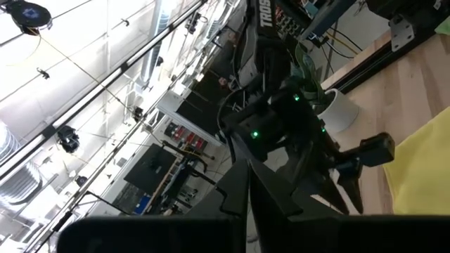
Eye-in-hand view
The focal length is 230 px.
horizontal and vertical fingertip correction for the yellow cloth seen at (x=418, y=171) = 286 mm to the right and 127 mm down.
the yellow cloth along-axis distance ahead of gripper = 211 mm.
